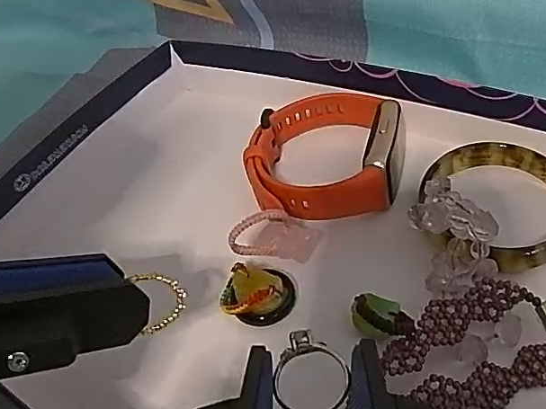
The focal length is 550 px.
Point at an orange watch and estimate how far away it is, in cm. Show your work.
Location: (372, 186)
Endpoints: (245, 168), (403, 145)
Apparent size = √((403 − 245)² + (168 − 145)²) = 160 px
Actual size ≈ 6.1 cm
Distance = focal length × actual size / apparent size = 550 × 6.1 / 160 = 21.0 cm
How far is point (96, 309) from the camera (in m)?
0.130
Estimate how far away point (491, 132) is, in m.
0.215
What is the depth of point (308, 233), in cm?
19.7
